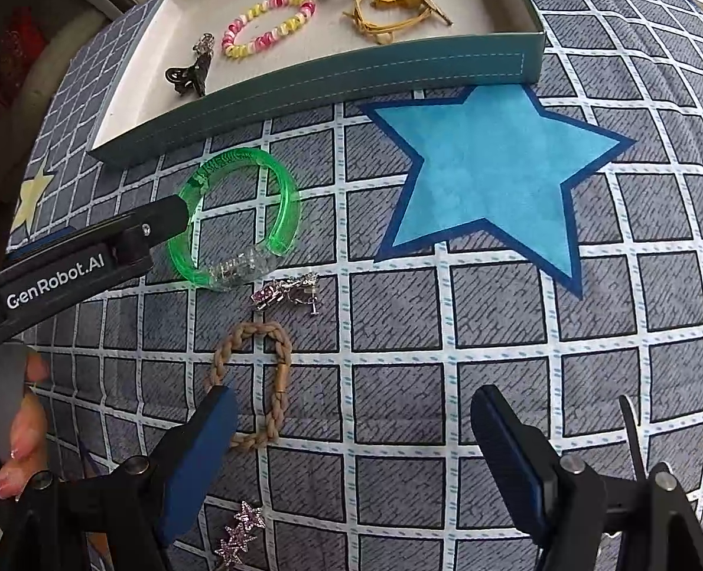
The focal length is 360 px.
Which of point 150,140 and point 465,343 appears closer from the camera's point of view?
point 465,343

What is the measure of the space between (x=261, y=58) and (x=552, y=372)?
242 millimetres

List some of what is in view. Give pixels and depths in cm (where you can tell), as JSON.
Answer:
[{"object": "shallow tray", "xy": [315, 81], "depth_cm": 15.8}, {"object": "green bangle", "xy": [238, 212]}, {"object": "blue star", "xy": [487, 183], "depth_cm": 14.6}, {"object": "star hairpin", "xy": [238, 537], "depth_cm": 14.1}, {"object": "silver-pink clip", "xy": [285, 291], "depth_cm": 16.2}]

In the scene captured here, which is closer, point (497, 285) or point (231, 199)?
point (497, 285)

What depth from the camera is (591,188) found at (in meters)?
0.13

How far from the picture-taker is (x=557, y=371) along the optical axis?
123mm

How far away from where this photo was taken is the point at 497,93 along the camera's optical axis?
0.501 ft

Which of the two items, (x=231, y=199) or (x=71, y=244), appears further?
(x=231, y=199)

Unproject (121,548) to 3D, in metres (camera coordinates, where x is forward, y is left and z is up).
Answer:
(0.044, 0.043, -0.049)

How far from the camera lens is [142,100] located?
239 mm

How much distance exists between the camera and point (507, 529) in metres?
0.12

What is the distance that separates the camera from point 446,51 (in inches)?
5.30

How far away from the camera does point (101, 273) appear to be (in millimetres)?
96

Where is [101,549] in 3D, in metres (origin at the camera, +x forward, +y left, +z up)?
(0.170, 0.191, -0.198)

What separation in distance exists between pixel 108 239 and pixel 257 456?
115mm

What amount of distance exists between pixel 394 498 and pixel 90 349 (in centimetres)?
21.7

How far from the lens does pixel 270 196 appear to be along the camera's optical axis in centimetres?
17.8

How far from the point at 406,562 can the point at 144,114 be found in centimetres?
34.0
